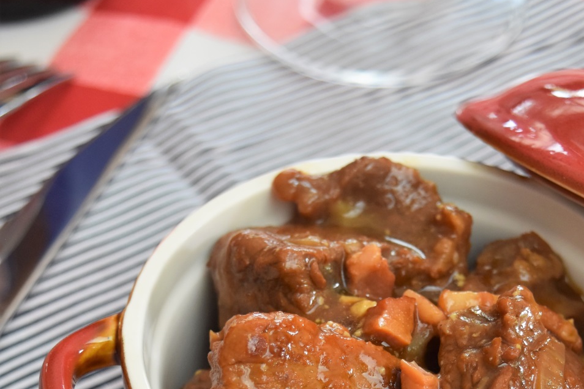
Measure the cream interior of pot @ x=493, y=215 to the clear glass foot @ x=382, y=3, straight line.
Answer:
About 145 millimeters, straight-line.
How far is the cream interior of pot from me, looking through this camera?
Answer:
Estimated at 310 millimeters.
